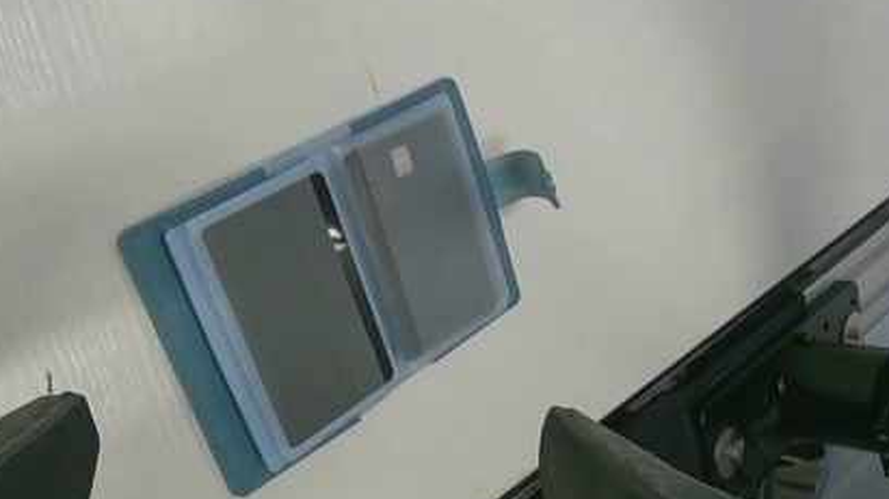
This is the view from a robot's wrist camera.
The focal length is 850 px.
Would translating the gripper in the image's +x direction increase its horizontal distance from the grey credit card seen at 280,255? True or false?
true

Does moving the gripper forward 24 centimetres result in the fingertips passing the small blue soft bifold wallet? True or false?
true

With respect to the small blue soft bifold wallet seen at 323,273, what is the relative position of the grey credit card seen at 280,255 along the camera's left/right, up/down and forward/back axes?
left: 1.5 centimetres, then up: 0.5 centimetres, then back: 1.1 centimetres

